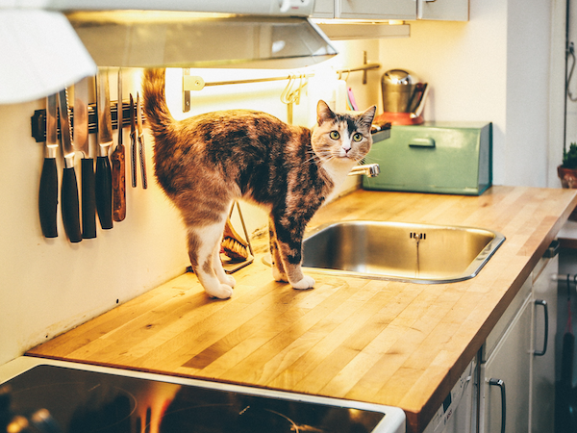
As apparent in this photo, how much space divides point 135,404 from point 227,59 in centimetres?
54

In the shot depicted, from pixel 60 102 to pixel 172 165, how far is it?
28 centimetres

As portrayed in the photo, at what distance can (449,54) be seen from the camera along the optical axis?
296 centimetres

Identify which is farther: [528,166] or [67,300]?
[528,166]

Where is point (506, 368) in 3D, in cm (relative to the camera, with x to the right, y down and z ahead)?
(55, 38, 179)

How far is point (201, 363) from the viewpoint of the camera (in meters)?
1.23

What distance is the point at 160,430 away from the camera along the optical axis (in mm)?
1015

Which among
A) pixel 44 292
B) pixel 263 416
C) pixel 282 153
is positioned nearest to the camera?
pixel 263 416

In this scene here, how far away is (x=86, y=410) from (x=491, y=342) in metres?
0.92

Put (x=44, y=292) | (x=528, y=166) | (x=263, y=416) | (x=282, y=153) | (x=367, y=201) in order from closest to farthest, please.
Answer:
(x=263, y=416), (x=44, y=292), (x=282, y=153), (x=367, y=201), (x=528, y=166)

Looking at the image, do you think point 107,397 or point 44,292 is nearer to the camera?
point 107,397

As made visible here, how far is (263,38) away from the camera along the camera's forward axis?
3.45 ft

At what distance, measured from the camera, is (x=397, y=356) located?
4.09 feet

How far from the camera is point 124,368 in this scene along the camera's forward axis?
4.01 feet

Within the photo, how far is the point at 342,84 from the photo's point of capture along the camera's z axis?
240 centimetres

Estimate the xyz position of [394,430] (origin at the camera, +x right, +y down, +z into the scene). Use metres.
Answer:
(0.15, 0.30, 0.98)

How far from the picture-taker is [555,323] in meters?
2.81

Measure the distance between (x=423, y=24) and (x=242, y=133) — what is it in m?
1.70

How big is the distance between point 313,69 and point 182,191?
105 centimetres

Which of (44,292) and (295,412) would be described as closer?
(295,412)

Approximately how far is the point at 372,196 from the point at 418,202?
0.65 feet

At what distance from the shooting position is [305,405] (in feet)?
3.50

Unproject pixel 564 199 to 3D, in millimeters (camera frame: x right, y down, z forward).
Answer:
(988, -60, 2570)
